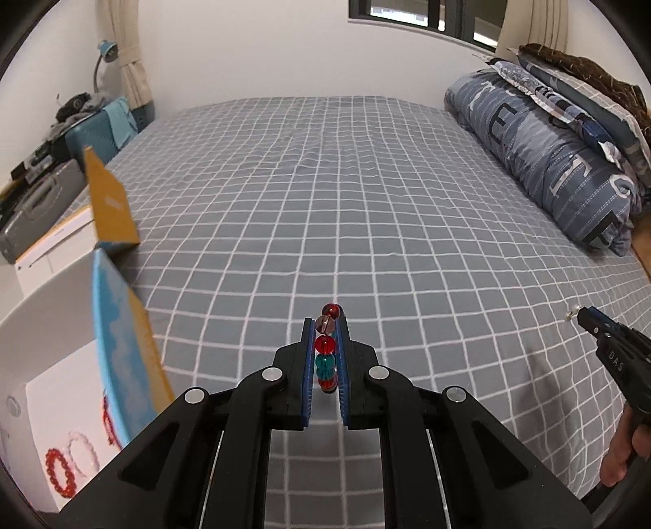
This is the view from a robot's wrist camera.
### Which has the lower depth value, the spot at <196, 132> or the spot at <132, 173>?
The spot at <132, 173>.

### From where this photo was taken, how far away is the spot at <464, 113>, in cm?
It's roughly 75.8 centimeters from the lens.

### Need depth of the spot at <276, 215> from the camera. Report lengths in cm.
It's 42.4 centimeters away.

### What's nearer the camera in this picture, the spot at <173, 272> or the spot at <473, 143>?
The spot at <173, 272>, it seems.

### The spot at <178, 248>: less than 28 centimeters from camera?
No

